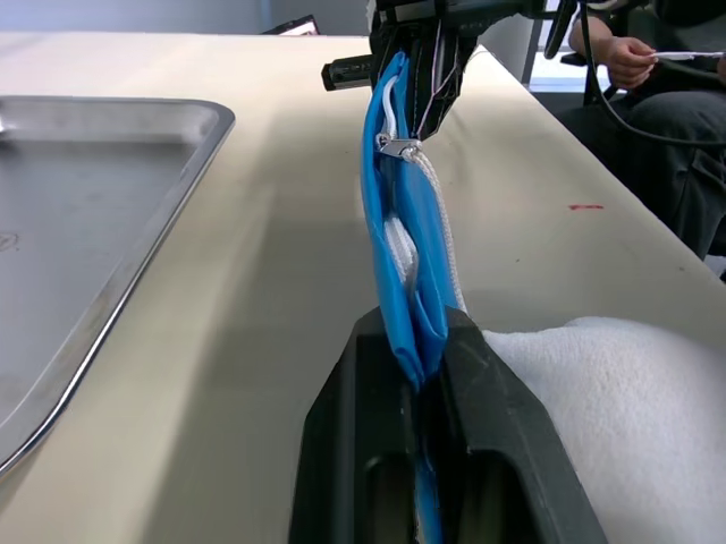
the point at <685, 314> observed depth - 0.183 metres
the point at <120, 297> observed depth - 0.160 metres
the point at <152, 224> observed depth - 0.198 metres
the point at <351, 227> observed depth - 0.234 metres
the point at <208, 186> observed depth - 0.270 metres
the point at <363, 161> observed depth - 0.099 metres
